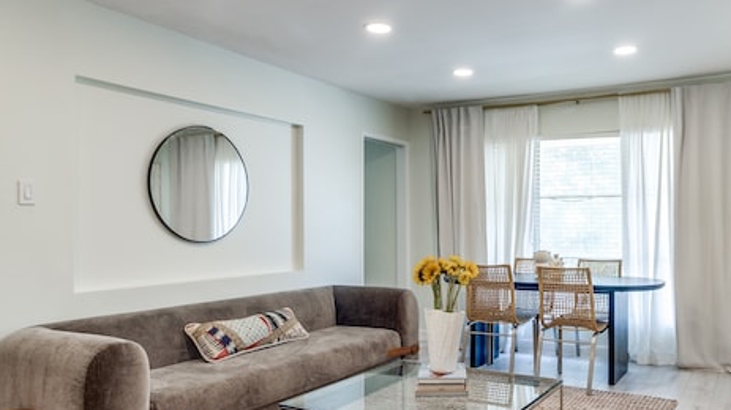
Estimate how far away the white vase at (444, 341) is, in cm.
293.0
